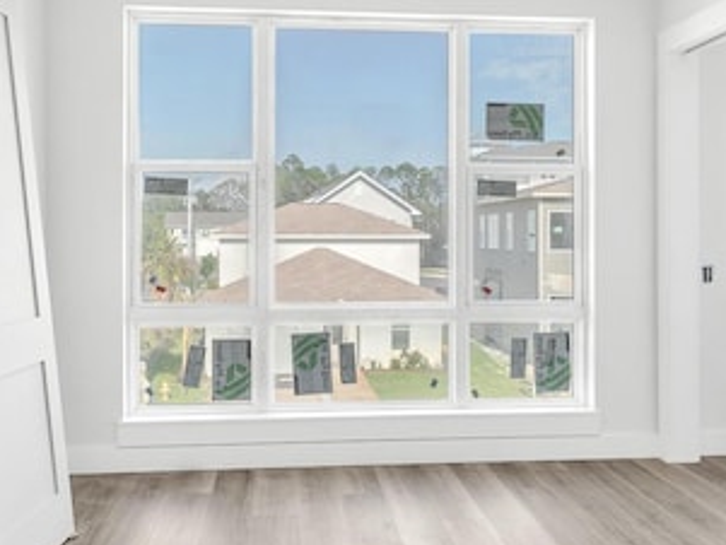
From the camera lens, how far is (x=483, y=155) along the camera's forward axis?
4.43 meters

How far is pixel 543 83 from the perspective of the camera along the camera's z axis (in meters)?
4.47

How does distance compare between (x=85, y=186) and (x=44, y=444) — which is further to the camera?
(x=85, y=186)

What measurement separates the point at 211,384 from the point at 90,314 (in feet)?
2.40

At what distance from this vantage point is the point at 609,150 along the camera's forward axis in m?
4.35

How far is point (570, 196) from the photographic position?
4498 millimetres

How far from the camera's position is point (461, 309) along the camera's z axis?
14.5 ft

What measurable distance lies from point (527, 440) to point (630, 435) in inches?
22.6

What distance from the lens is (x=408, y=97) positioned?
4.35m

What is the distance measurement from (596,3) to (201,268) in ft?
8.49

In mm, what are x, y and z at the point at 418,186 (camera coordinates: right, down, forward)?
(303, -480, 4391)

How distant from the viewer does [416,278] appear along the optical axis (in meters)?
4.42

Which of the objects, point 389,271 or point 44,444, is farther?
point 389,271

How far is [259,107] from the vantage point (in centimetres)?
421

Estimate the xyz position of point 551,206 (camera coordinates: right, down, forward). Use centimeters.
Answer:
(105, -38, 448)

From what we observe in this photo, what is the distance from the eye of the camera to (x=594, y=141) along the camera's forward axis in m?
4.35

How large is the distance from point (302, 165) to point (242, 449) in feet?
5.02

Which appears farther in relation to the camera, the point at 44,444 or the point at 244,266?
the point at 244,266

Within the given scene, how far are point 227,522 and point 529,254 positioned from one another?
2171 mm

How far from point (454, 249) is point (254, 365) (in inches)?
49.6

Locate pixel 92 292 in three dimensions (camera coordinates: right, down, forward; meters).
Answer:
(-1.38, 0.10, 4.05)
